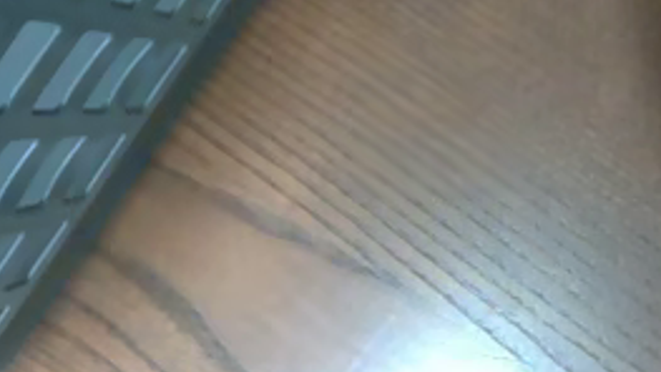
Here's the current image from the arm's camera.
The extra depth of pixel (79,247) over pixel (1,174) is 10.1 cm.
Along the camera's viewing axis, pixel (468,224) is 29.7 cm out.
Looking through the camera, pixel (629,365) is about 27.6 cm away.
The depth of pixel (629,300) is 27.5 cm.
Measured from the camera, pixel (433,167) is 30.1 cm away.
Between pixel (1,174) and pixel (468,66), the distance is 15.1 cm.
